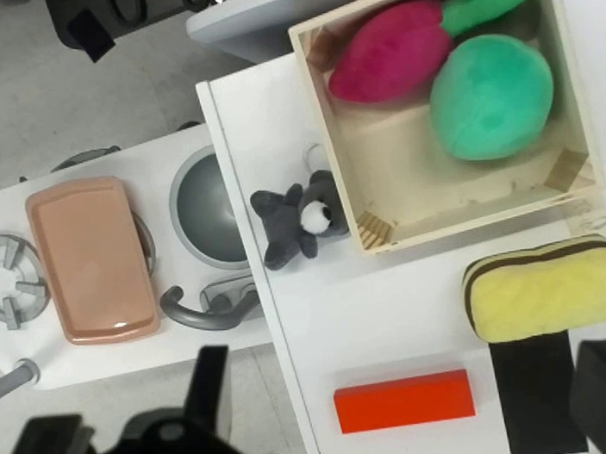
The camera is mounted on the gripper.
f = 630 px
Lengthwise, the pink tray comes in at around 23 cm.
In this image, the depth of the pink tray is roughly 87 cm.
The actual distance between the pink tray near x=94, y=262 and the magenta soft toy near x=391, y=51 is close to 64 cm.
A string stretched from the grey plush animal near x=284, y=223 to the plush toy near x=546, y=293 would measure 16 cm.
